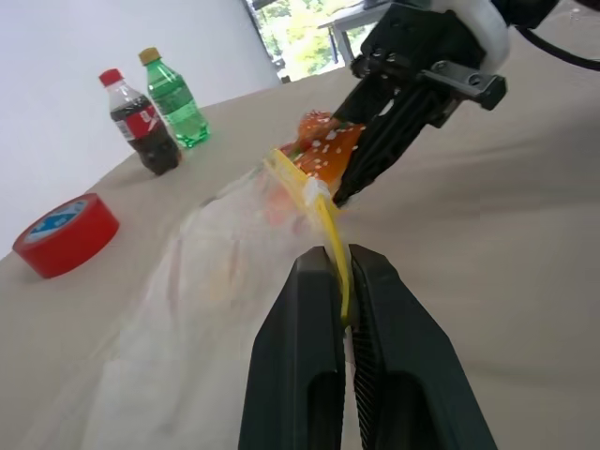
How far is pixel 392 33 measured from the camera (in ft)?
0.660

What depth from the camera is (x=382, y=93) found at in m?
0.225

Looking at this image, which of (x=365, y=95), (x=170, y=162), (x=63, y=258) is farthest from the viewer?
(x=170, y=162)

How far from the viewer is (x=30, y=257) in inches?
16.80

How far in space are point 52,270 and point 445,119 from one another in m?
0.452

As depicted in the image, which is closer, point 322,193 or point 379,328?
point 379,328

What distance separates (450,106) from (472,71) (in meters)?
0.025

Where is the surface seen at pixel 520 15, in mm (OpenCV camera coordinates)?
(114, -110, 188)

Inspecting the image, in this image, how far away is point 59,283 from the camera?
0.418m

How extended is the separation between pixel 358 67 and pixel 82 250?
0.384m

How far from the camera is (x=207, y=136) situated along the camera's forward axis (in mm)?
629

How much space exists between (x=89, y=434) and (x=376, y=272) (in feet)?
0.775

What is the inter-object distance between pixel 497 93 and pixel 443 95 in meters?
0.028

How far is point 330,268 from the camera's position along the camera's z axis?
0.081 meters

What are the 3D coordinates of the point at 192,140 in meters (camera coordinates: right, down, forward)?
(-0.181, -0.146, 0.615)

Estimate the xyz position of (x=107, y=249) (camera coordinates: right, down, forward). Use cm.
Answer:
(-23.4, 2.7, 44.3)

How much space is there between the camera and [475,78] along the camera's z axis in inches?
6.78

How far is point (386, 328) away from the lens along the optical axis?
6.5 cm

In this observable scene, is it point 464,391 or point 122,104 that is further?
point 122,104

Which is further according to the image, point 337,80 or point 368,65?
point 337,80

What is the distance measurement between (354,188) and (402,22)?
0.093m

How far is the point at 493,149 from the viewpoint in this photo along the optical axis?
0.280 metres

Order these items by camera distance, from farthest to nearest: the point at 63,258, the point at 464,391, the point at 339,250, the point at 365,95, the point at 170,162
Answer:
the point at 170,162 → the point at 63,258 → the point at 365,95 → the point at 339,250 → the point at 464,391
